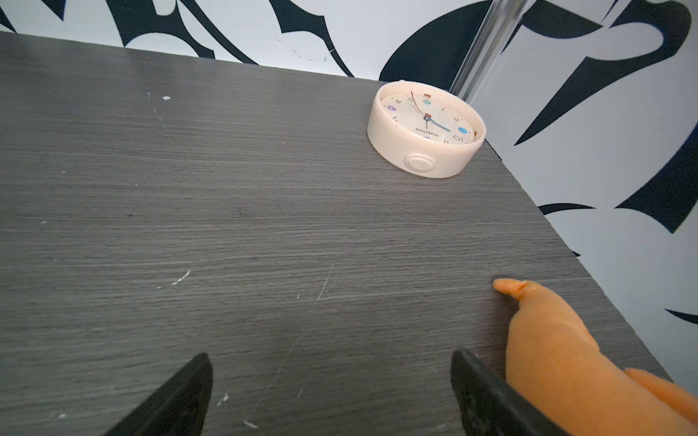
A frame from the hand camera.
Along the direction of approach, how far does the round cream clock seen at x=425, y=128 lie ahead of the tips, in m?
That'd be 0.218 m.
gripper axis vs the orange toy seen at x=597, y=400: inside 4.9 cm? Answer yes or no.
No
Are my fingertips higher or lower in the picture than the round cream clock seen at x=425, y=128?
The fingertips are lower in the picture.
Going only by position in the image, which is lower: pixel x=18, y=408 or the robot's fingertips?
In the image, pixel x=18, y=408 appears lower than the robot's fingertips.
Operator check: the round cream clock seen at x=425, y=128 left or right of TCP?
Right!
